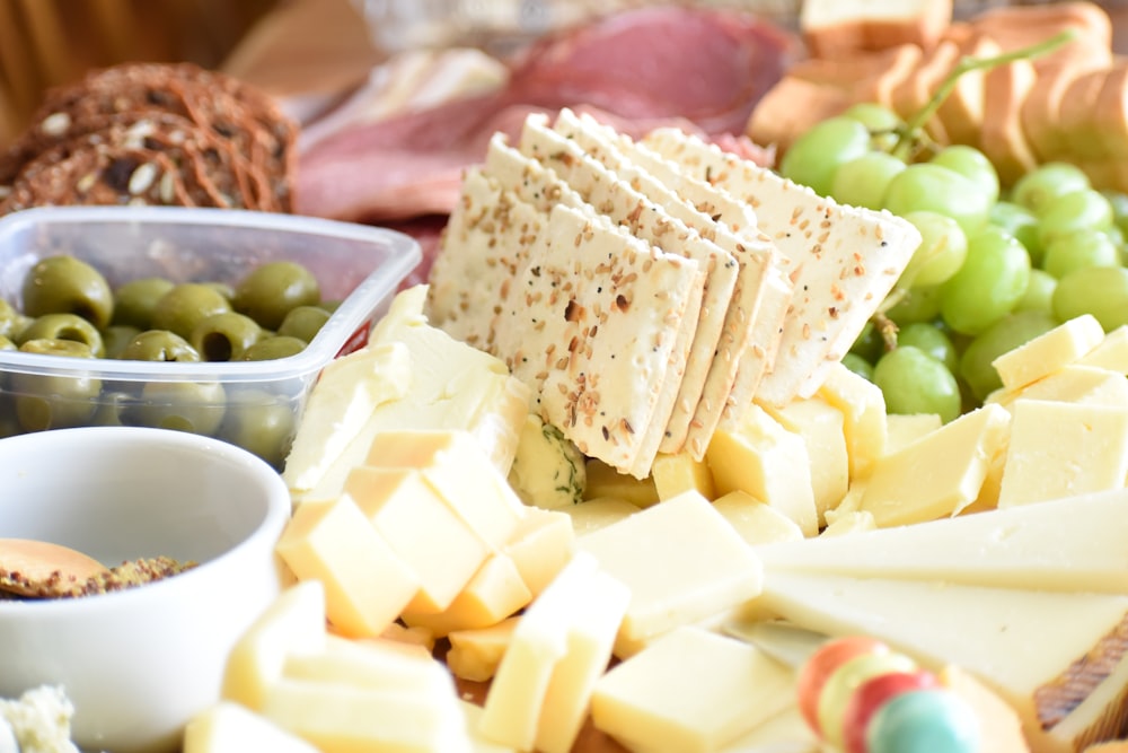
In the real world, how long is the green grape seen at [985, 282] (cm)?
2.4 cm
How broad is the cheese cube seen at [675, 565]?
A: 2.0 cm B: 3.1 cm
B
Measure how far the cheese cube seen at [675, 565] and the green grape seen at [985, 282] are from each other.
A: 7.2 cm B: 11.6 cm C: 18.6 cm
B
